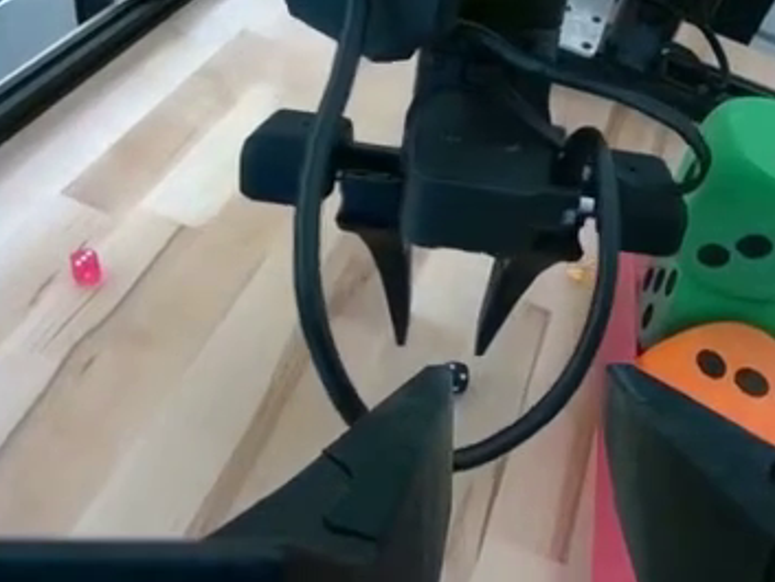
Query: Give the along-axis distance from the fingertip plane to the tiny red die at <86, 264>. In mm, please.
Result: Roughly 273 millimetres.
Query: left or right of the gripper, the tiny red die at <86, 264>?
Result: Left.
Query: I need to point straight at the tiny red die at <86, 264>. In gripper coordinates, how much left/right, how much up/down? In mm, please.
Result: Left 224 millimetres / down 78 millimetres.
